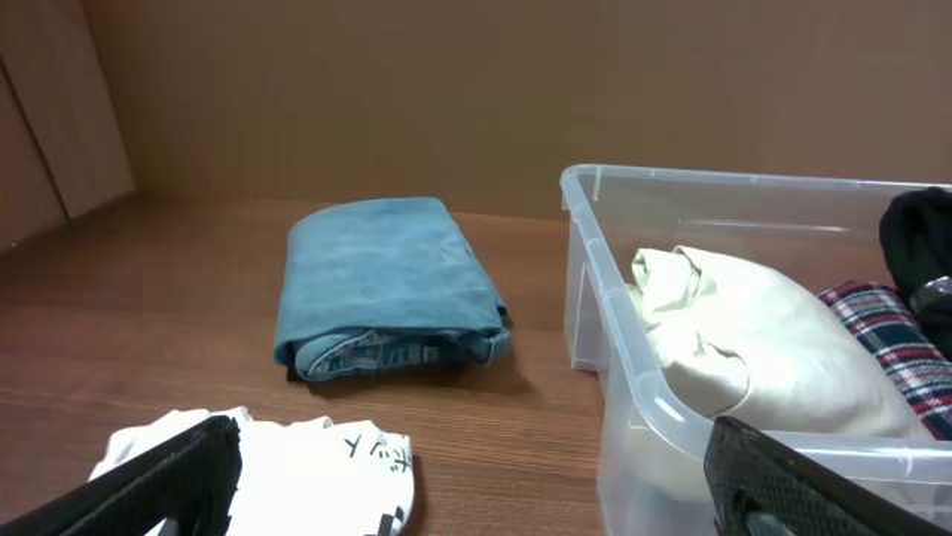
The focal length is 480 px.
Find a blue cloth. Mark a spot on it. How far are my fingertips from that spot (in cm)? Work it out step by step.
Where the fingertips would meet: pixel (472, 440), depth: about 9.5 cm
Blue cloth: pixel (391, 302), depth: about 35.2 cm
Ahead = object depth - fingertip depth = 35.2 - 9.5 = 25.7 cm
Right of the fingertips: about -6.1 cm
Down from the fingertips: about -0.9 cm
Straight-line distance = sqrt(ahead^2 + right^2 + down^2) = sqrt(25.7^2 + (-6.1)^2 + (-0.9)^2) = 26.4 cm
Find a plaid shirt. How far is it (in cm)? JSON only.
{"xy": [878, 319], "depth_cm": 33.3}
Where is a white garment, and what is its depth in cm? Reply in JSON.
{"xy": [325, 483], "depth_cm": 24.3}
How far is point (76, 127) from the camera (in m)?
0.557
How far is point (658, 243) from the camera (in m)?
0.395
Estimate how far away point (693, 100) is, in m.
0.529
